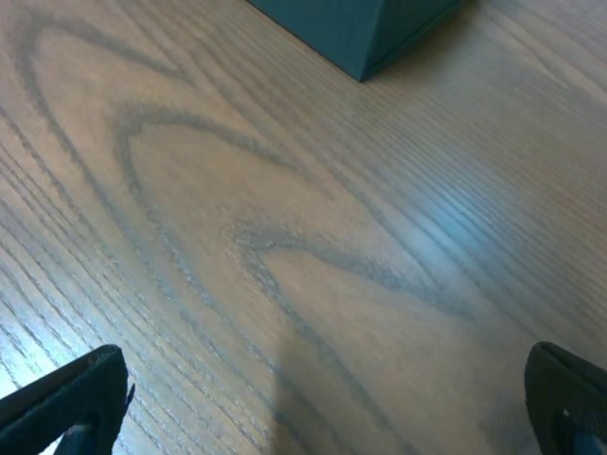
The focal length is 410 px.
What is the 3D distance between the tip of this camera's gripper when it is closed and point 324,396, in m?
0.084

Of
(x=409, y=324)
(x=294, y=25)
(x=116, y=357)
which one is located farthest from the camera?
(x=294, y=25)

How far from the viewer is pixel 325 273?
0.636 feet

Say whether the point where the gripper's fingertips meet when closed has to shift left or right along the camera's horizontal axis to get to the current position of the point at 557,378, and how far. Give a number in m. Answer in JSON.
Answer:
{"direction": "right", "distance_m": 0.048}

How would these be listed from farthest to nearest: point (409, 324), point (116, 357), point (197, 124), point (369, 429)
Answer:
point (197, 124), point (409, 324), point (369, 429), point (116, 357)

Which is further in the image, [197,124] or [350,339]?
[197,124]

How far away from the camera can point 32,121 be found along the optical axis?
0.217 m

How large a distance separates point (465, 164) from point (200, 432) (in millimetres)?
188

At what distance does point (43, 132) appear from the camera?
0.215 m

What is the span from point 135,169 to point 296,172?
0.266ft

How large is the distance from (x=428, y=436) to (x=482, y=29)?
265 millimetres

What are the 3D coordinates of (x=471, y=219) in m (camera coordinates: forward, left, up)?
(0.214, -0.089, 0.004)

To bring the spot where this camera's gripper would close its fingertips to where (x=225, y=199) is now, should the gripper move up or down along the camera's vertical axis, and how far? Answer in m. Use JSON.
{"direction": "up", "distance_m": 0.049}

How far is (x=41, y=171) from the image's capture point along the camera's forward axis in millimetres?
205

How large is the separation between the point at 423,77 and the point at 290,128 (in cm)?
9.6

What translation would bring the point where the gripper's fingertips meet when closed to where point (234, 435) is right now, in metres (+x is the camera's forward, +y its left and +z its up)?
(0.067, 0.031, -0.047)

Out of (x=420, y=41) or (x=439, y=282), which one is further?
(x=420, y=41)

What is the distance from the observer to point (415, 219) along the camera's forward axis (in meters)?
0.211

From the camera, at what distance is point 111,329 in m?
0.175

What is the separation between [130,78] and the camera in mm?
235

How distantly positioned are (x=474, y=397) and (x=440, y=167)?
0.119 metres

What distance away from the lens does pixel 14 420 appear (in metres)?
0.064

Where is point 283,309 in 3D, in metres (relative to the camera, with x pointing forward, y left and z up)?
(0.185, 0.009, -0.037)

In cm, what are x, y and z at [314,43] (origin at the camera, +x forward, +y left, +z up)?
(25.2, -0.7, 11.4)

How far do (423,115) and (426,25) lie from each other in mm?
71

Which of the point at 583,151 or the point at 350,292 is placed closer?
the point at 350,292

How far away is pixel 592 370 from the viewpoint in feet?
0.246
